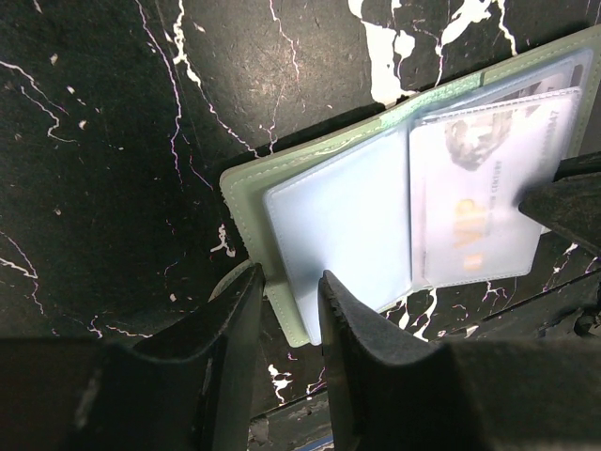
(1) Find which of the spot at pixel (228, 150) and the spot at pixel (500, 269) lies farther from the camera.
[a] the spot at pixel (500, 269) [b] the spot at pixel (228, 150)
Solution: [a] the spot at pixel (500, 269)
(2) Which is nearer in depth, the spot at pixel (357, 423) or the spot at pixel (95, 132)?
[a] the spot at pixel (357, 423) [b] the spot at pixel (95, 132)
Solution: [a] the spot at pixel (357, 423)
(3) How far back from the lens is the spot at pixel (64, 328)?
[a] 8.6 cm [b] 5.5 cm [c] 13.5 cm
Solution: [c] 13.5 cm
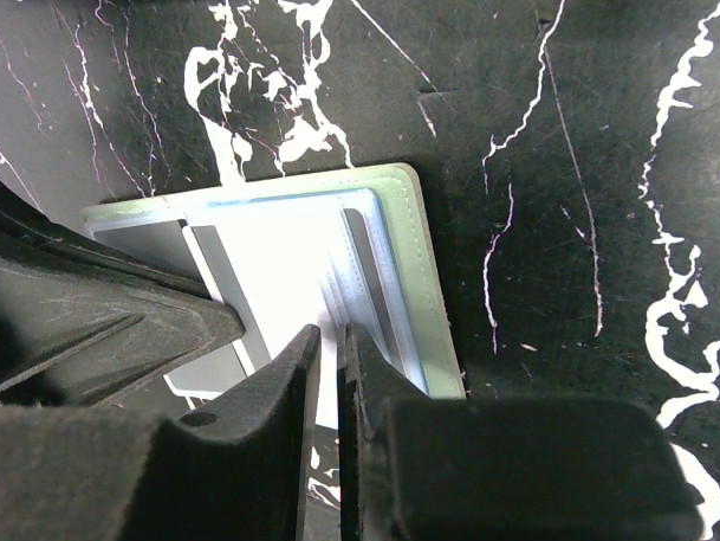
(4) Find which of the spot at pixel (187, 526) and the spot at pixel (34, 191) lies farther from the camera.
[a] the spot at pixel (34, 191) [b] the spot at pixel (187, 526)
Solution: [a] the spot at pixel (34, 191)
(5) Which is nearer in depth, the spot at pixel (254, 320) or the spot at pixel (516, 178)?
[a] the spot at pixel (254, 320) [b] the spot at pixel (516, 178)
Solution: [b] the spot at pixel (516, 178)
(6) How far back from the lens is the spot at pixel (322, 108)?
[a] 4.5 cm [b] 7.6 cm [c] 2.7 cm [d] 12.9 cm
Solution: [d] 12.9 cm
